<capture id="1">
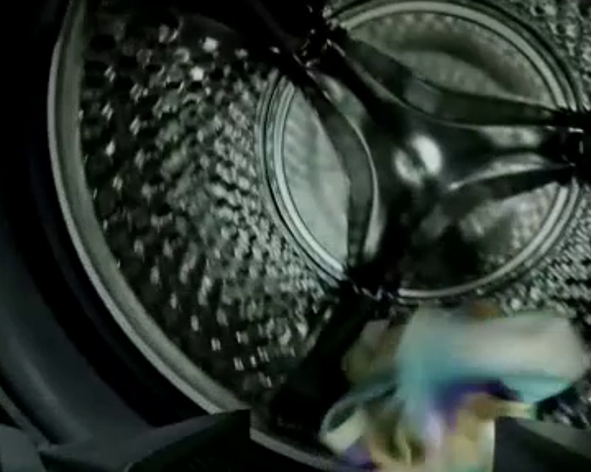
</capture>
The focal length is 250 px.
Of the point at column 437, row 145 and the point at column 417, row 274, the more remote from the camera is the point at column 417, row 274.
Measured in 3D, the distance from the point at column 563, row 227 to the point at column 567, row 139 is 0.129 m.
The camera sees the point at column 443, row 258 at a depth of 0.357 m.
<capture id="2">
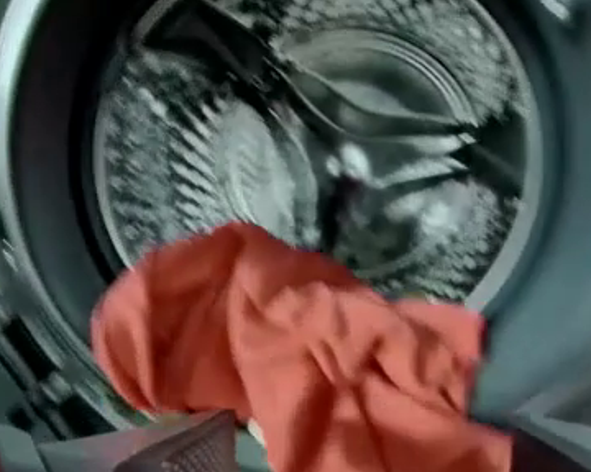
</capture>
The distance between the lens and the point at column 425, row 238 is 0.460 m.
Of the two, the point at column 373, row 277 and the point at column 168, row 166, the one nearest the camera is the point at column 168, row 166.
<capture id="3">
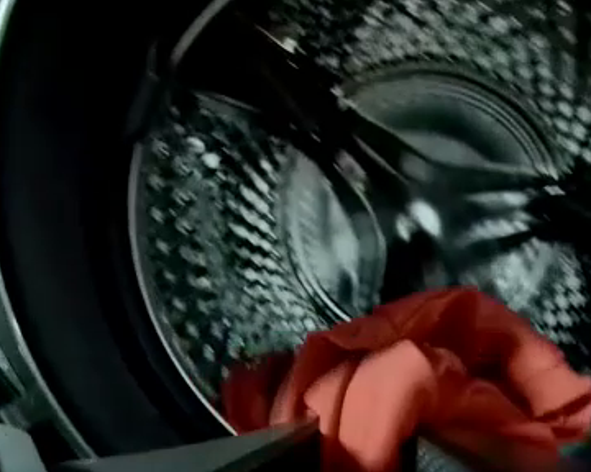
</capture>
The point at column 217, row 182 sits 0.344 m from the camera.
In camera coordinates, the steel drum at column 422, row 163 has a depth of 0.360 m.
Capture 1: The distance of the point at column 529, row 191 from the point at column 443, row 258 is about 0.172 m.
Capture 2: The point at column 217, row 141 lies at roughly 0.509 m from the camera.
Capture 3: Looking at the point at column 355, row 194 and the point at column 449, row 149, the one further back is the point at column 355, row 194.
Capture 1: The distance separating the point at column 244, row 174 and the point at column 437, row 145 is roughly 0.294 m.
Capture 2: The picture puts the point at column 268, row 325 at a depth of 0.145 m.
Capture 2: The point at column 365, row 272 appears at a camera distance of 0.525 m.
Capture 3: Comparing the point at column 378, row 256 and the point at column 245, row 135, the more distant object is the point at column 378, row 256.
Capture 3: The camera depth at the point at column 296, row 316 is 0.430 m.
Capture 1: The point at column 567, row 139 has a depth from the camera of 0.208 m.
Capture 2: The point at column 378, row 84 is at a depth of 0.405 m.
